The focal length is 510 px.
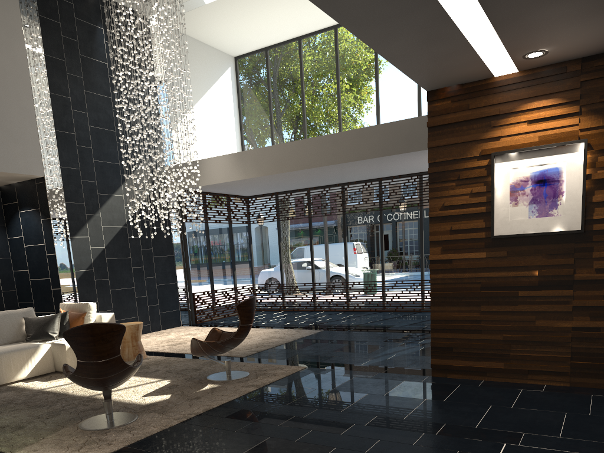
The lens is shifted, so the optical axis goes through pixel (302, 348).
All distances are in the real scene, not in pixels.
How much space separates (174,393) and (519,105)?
424 cm

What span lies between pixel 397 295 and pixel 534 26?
7.44 metres

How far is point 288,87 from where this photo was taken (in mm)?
11292

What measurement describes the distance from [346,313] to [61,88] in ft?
21.9

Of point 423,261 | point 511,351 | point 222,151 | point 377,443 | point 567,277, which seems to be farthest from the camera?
point 222,151

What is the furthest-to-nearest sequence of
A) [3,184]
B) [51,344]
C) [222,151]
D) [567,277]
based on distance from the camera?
1. [222,151]
2. [3,184]
3. [51,344]
4. [567,277]

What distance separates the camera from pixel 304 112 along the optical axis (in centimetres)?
1119

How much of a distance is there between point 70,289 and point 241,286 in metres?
4.49

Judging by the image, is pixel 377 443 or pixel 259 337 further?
pixel 259 337

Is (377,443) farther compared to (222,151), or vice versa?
(222,151)

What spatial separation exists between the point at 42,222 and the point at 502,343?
23.9 ft

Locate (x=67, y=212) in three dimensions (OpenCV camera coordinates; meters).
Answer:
(-3.86, -2.24, 8.38)

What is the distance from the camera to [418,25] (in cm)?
339

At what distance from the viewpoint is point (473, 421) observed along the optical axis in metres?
3.94

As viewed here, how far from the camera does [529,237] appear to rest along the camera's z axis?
4639 mm

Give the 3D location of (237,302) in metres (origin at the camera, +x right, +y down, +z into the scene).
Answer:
(-1.55, -1.10, 12.19)

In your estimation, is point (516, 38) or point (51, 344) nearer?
point (516, 38)

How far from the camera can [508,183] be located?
4.62 meters

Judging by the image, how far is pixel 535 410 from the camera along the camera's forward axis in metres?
4.10

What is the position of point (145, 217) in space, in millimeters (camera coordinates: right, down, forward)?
(-2779, -2331, 9026)

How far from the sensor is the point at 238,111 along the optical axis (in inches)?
473

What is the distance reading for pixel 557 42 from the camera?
3829 millimetres

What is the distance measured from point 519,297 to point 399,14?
2676mm
